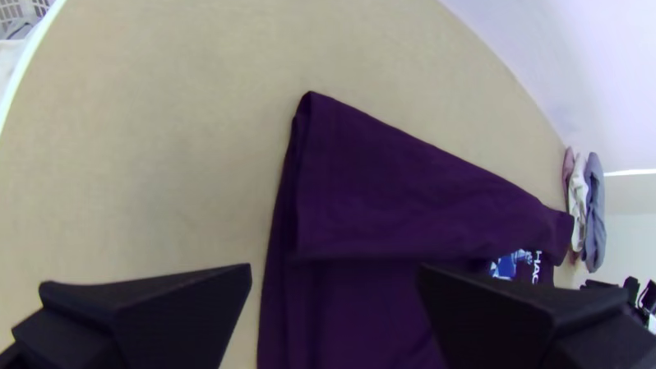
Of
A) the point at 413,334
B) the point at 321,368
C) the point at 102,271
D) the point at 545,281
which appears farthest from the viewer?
the point at 545,281

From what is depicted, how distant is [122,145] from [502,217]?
0.398 meters

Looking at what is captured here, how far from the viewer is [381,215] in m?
0.242

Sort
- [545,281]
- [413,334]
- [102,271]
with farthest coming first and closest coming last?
[545,281]
[413,334]
[102,271]

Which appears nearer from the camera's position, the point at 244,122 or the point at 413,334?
the point at 244,122

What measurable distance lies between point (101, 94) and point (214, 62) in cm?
9.1

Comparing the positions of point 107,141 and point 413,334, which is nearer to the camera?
point 107,141

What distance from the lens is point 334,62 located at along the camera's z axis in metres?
0.239

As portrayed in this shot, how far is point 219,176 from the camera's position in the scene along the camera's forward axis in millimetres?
187

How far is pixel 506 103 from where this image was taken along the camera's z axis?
39.6 centimetres

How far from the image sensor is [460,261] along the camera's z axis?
289mm

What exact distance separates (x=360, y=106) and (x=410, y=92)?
7.2 cm

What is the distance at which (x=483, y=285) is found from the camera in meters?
0.064

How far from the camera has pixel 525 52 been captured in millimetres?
441

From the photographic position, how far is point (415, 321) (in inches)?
10.08

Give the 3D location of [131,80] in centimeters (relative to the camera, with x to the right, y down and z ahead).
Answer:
(-14.1, -7.7, 15.9)

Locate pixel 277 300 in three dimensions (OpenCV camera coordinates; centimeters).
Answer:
(-3.8, 8.5, 19.5)

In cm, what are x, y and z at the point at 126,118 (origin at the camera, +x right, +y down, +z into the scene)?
(-13.9, -4.8, 15.7)

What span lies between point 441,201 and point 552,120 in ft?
2.104

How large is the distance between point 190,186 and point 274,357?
143mm

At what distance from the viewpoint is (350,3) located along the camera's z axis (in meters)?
0.255

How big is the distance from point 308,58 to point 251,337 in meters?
0.229

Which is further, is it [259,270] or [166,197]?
[259,270]
